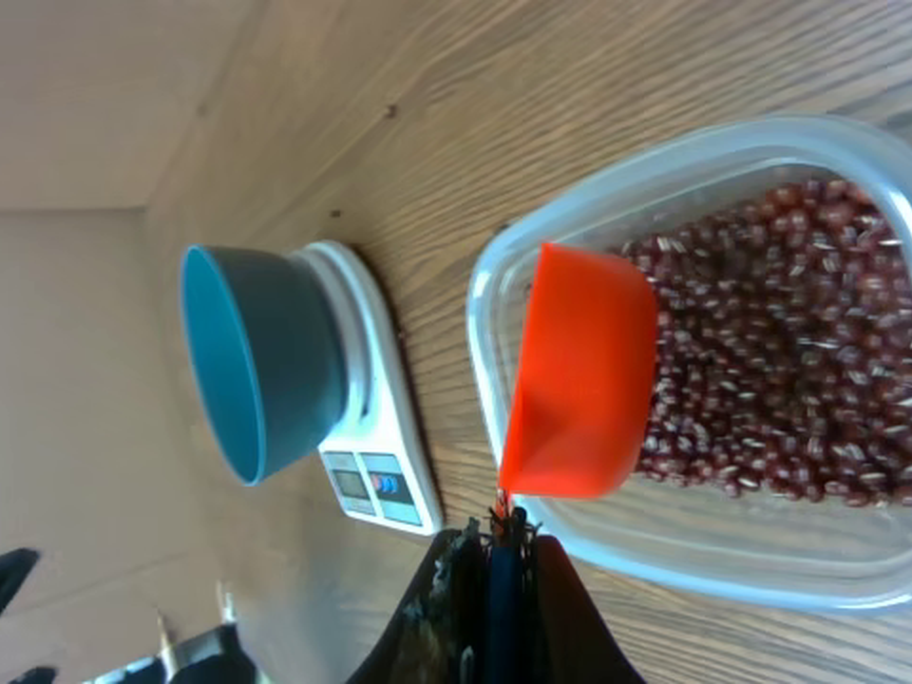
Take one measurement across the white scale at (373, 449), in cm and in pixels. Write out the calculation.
Actual size ≈ 21.7 cm
Edges: (318, 242), (392, 527)
Apparent size = √((392 − 318)² + (527 − 242)²) = 294 px
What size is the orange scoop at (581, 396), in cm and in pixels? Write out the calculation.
Actual size ≈ 6.0 cm
Edges: (565, 496), (605, 256)
Apparent size = √((605 − 565)² + (496 − 256)²) = 243 px
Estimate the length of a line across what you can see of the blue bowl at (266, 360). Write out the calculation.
Actual size ≈ 13.7 cm
Edges: (240, 249), (292, 460)
Apparent size = √((292 − 240)² + (460 − 249)²) = 217 px
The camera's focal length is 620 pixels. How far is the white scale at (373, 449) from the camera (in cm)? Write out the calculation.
Depth = focal length × actual size / apparent size = 620 × 21.7 / 294 = 45.8 cm
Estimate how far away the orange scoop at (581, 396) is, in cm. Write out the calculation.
Depth = focal length × actual size / apparent size = 620 × 6.0 / 243 = 15.3 cm
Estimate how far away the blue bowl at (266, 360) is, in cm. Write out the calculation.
Depth = focal length × actual size / apparent size = 620 × 13.7 / 217 = 39.1 cm
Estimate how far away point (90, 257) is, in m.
1.009
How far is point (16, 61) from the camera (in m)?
0.531
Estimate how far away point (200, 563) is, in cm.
107.9
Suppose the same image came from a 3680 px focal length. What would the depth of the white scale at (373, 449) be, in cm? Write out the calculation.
Depth = focal length × actual size / apparent size = 3680 × 21.7 / 294 = 271.6 cm
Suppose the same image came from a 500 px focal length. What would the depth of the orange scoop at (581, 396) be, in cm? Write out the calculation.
Depth = focal length × actual size / apparent size = 500 × 6.0 / 243 = 12.3 cm
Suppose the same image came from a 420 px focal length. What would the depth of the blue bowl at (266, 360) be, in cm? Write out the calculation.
Depth = focal length × actual size / apparent size = 420 × 13.7 / 217 = 26.5 cm
